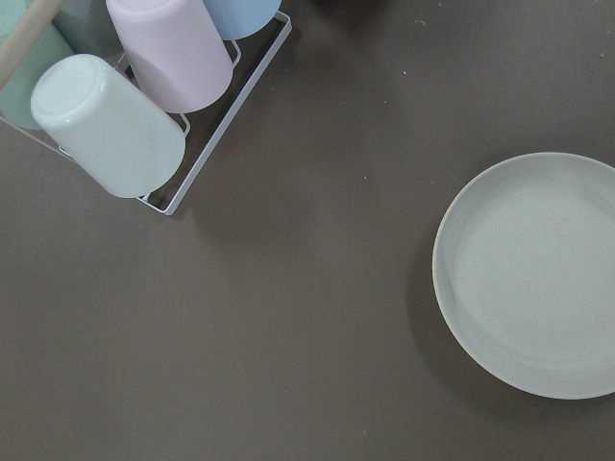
As far as I can tell, point <394, 275> is 39.7 cm from the camera.
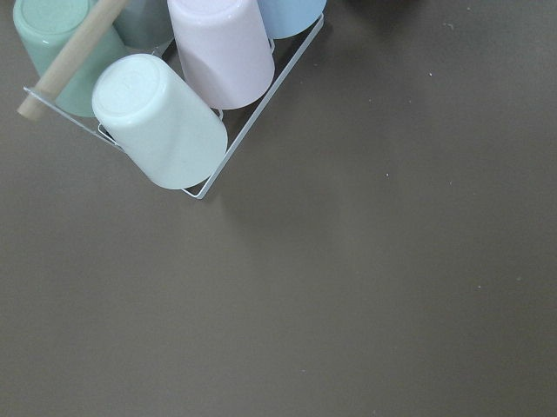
As far as I can tell, point <178, 262> is 40.6 cm from the camera.
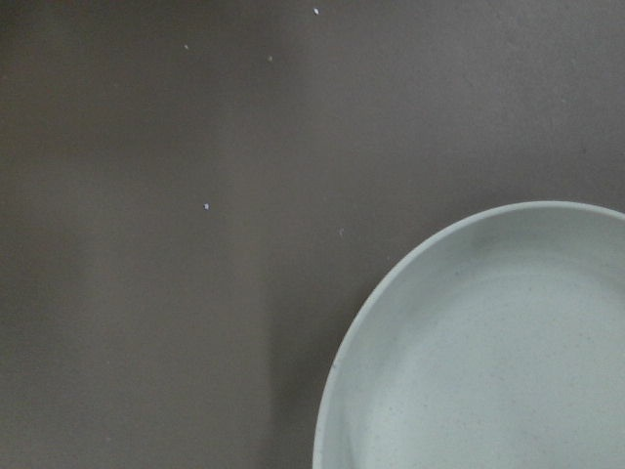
As far as I can tell, point <433, 32> is 22.5 cm from the camera.
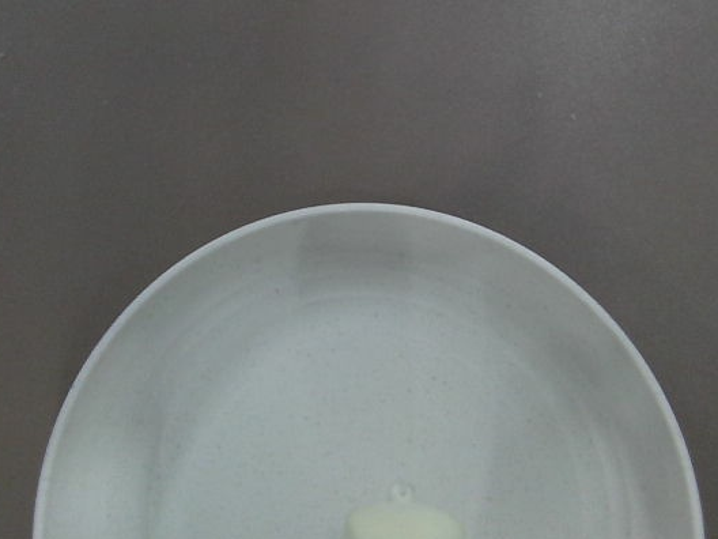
As far as I can tell, point <624, 19> is 23.4 cm from the camera.
